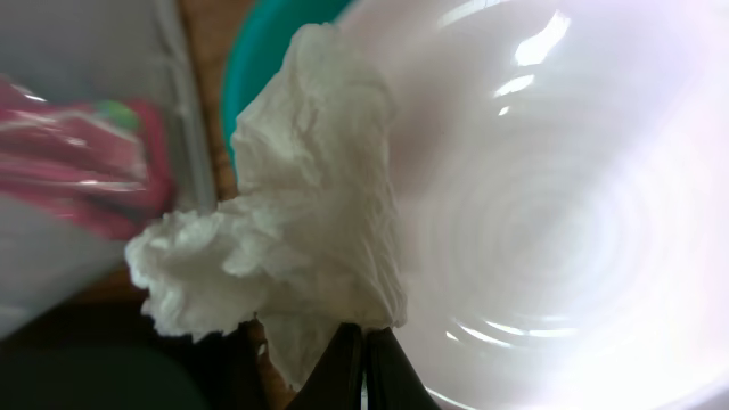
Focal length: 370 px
Query: Along the viewing direction, how far away is the point at (23, 84)?
Result: 14.8 centimetres
Query: What's the camera's distance to the point at (516, 47)?
Result: 11.1 centimetres
Query: Distance, the point at (510, 287) to the point at (541, 259)?
Result: 1.5 centimetres
Query: Which would the camera see as farther away: the point at (49, 302) or the point at (510, 287)?
Result: The point at (49, 302)
Query: If I'm looking through this camera, how far away is the point at (259, 351)?
Result: 16.8 centimetres
